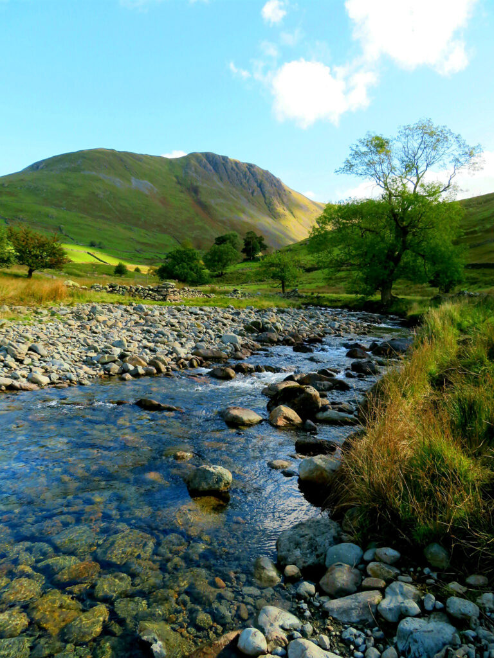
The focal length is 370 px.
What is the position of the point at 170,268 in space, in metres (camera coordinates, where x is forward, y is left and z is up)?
(66.25, 13.61, 10.85)

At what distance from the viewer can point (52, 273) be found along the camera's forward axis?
1905 inches

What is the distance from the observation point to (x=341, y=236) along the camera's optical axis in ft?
123

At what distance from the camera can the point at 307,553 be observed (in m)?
4.01

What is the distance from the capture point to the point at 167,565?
3.90 meters

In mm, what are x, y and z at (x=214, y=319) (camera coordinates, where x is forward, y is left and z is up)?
(22625, 1981, 608)

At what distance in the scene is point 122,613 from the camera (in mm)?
3287

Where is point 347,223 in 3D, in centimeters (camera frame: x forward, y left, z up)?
(3803, -1025, 1085)

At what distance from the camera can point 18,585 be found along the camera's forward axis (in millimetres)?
3531

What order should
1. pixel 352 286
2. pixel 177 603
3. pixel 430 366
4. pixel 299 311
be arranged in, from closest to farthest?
pixel 177 603, pixel 430 366, pixel 299 311, pixel 352 286

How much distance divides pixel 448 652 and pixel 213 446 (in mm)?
4920

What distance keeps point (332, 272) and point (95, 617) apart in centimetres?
3782

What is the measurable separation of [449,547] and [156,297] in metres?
36.5

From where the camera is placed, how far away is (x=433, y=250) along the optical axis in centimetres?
3284

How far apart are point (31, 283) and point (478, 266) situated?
64.1m

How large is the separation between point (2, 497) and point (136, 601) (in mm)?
2794

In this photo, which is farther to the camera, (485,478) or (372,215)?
(372,215)

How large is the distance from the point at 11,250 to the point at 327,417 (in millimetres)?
42228

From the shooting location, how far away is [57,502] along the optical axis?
195 inches

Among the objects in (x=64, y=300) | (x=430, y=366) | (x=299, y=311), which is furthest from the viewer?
(x=299, y=311)

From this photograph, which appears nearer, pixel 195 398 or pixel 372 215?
pixel 195 398

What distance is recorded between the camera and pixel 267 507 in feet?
16.8

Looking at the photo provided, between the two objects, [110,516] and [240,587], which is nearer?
[240,587]
